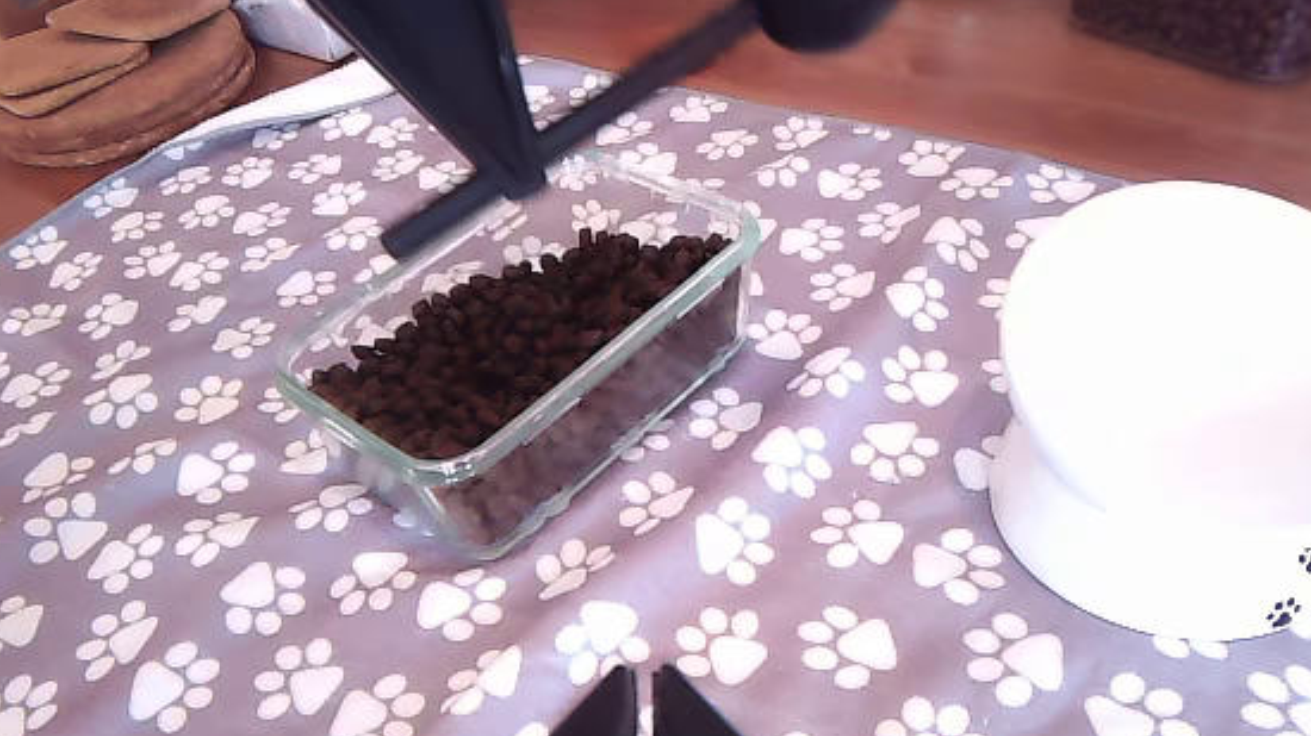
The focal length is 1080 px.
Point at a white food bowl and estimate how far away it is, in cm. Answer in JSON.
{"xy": [1185, 465], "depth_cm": 34.8}
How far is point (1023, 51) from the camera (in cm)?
62.6
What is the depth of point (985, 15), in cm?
66.3
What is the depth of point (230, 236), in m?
0.610
